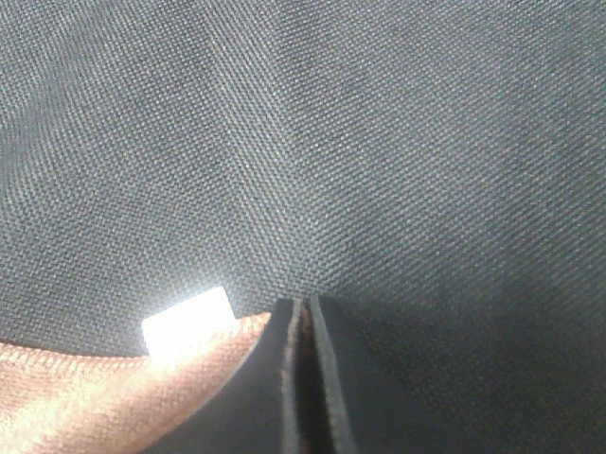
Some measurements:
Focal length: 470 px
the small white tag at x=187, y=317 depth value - 12.7 centimeters.
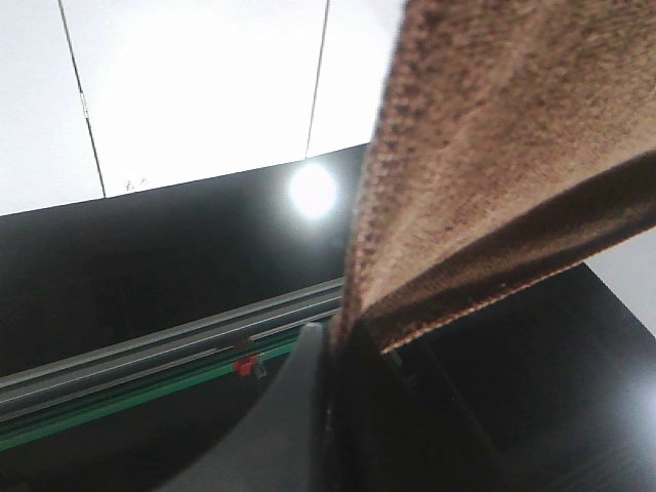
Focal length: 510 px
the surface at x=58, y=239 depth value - 194.5 centimeters.
